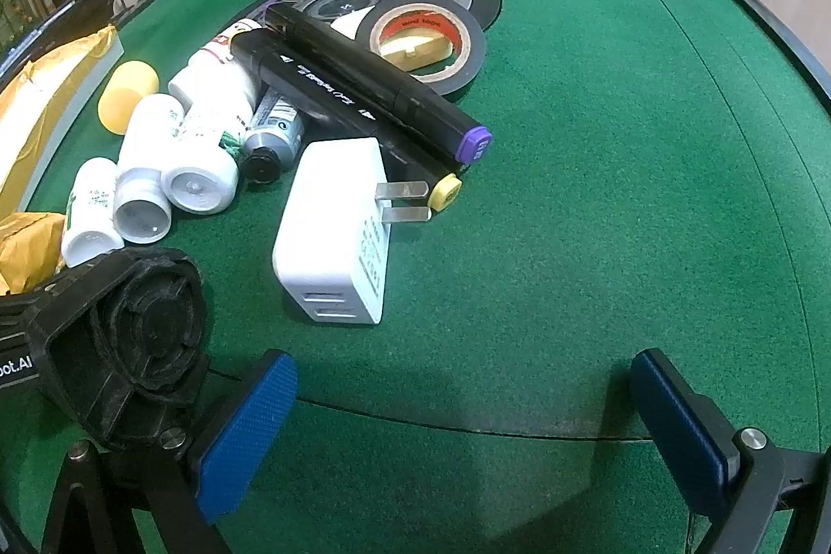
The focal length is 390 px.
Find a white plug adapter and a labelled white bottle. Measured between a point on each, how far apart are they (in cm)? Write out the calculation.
White plug adapter: pixel (330, 253), depth ≈ 8.9 cm
Labelled white bottle: pixel (142, 215), depth ≈ 12.4 cm
Difference in the image plane ≈ 10.1 cm
Depth difference = 12.4 - 8.9 = 3.5 cm
Distance = √(difference in the image plane² + depth difference²) = √(10.1² + 3.5²) = 10.7 cm
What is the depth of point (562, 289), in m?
0.13
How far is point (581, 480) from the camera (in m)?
0.10
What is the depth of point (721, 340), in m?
0.12
